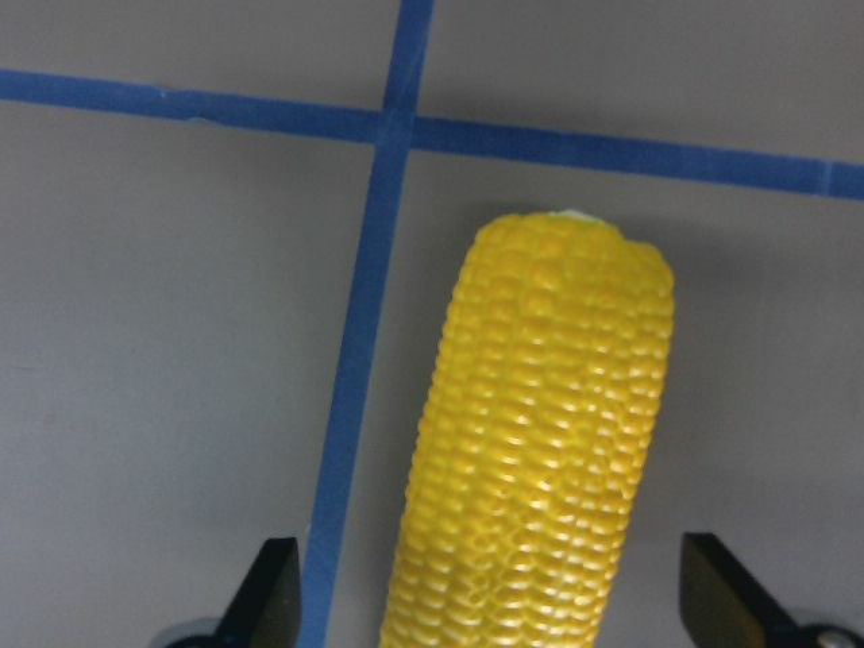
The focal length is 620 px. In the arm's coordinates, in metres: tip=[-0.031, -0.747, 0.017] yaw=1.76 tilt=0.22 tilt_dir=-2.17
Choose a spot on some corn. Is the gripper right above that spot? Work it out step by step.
Corn: at (544, 401)
Going straight down, the gripper lands at: (484, 550)
Error right in the image: about 0.016 m
Error up in the image: about 0.040 m
Image right, in the arm's axes = (cos(yaw), sin(yaw)) = (cos(1.76), sin(1.76)) = (-0.188, 0.982)
Image up, in the arm's axes = (-sin(yaw), cos(yaw)) = (-0.982, -0.188)
Move = error right * image right + error up * image up = 0.016 * (-0.188, 0.982) + 0.040 * (-0.982, -0.188) = (-0.042, 0.008) m
Target = tip + move = (-0.031, -0.747) + (-0.042, 0.008) = (-0.073, -0.739) m
Length of the move = sqrt((-0.042)^2 + 0.008^2) = 0.043 m
Lined up (within 0.02 m)? 0.043 >= 0.02, so no
